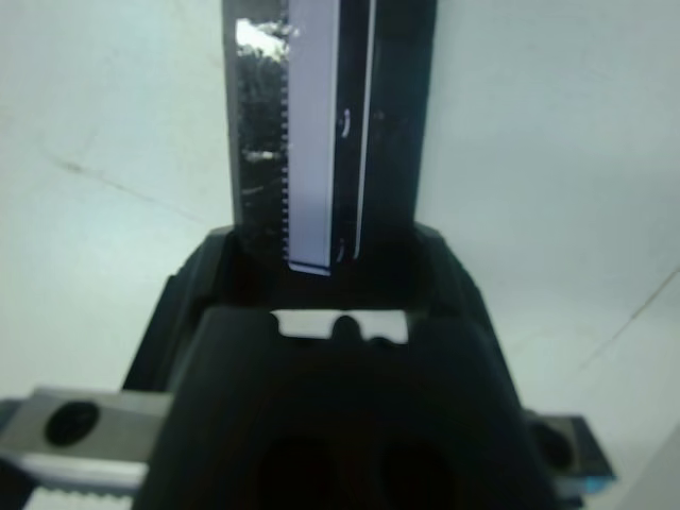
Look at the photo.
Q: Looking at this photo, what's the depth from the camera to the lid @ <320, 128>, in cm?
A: ~8.4 centimetres
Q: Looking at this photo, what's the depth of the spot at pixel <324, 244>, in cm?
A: ~9.6 centimetres
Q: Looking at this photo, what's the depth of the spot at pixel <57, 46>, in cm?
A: ~8.7 centimetres
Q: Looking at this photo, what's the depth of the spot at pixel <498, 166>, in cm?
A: ~11.2 centimetres
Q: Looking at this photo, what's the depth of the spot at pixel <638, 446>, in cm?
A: ~18.1 centimetres
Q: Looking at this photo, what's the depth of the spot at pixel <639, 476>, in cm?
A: ~19.4 centimetres
